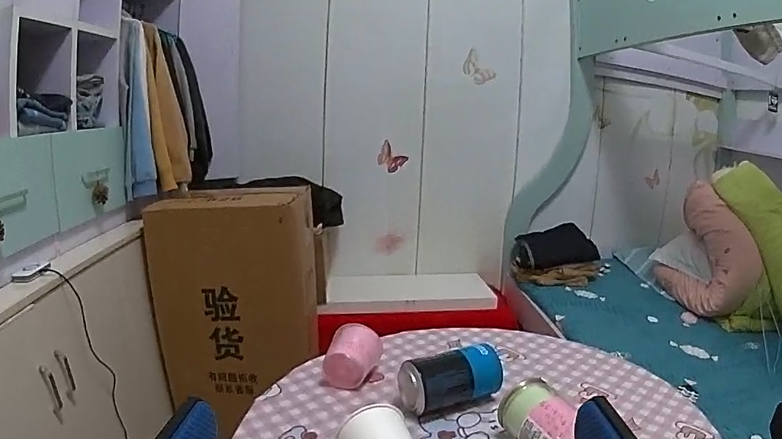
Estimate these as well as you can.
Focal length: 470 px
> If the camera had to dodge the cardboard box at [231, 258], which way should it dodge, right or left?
Right.
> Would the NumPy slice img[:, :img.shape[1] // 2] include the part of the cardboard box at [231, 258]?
Yes.
